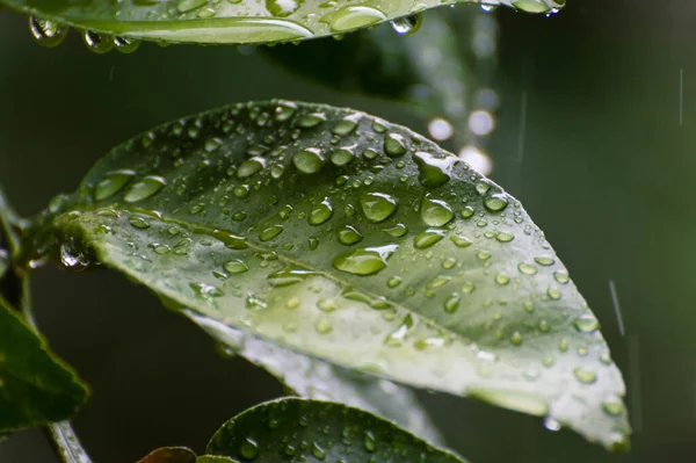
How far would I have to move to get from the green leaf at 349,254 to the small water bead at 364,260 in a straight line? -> Looks like 0.2 centimeters.
